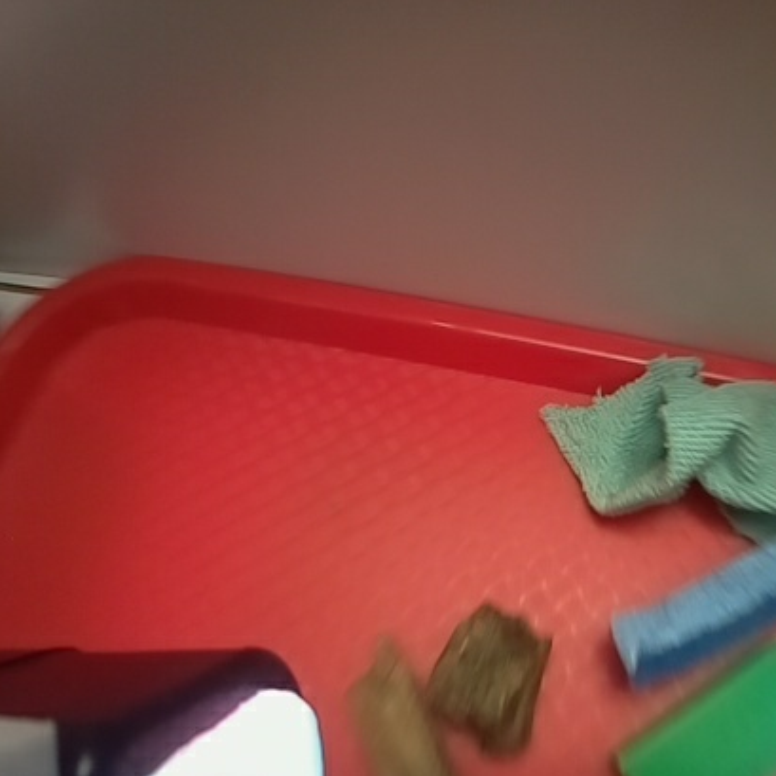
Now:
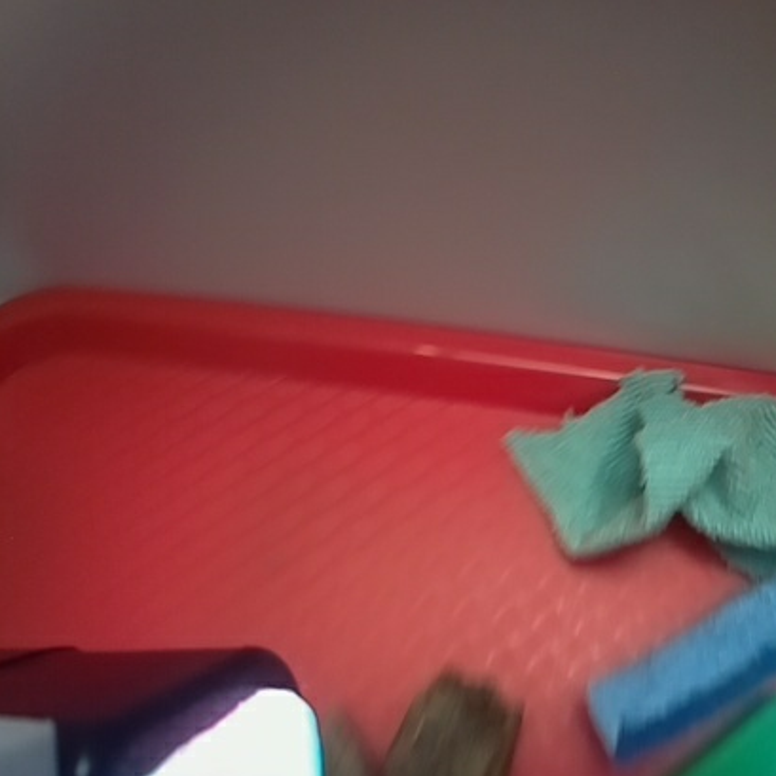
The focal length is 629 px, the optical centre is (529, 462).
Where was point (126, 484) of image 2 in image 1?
[201, 432]
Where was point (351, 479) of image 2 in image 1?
[405, 438]
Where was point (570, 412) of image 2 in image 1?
[600, 391]
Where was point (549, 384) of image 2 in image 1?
[583, 364]
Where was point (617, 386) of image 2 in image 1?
[643, 369]
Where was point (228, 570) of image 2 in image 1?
[293, 510]
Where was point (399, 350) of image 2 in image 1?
[452, 327]
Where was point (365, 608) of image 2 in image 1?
[414, 549]
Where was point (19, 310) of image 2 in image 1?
[105, 272]
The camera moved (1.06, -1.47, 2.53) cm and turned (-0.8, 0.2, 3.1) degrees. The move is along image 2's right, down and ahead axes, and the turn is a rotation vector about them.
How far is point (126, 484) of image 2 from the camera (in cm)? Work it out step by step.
Match in image 1: (201, 432)
Lens distortion: too large to triangulate
Depth by eye ≈ 19.7 cm
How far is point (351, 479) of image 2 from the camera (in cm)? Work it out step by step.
Match in image 1: (405, 438)
Lens distortion: small
Without the rotation = (405, 438) rotated by (0.8, -0.2, -3.1) degrees = (401, 436)
Parallax in x = 401 - 351 = 50 px
Pixels from centre = 401 - 529 = -128 px
Depth = (focal length * move right - pixels from centre * move ahead) / parallax = (629 * 1.06 - (-128) * 2.53) / 50 = (666.74 - (-323.84)) / 50 = 990.58 / 50 = 19.8 cm
